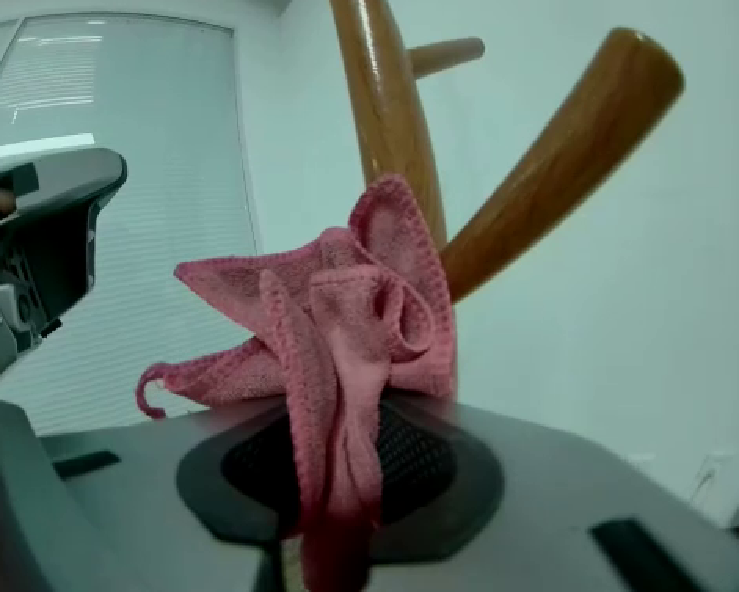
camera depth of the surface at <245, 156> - 0.73 m
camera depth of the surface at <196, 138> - 0.60 m
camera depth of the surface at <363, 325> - 0.10 m
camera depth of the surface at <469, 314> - 0.62 m
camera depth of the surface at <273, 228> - 0.81 m
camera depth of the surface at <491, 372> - 0.62 m
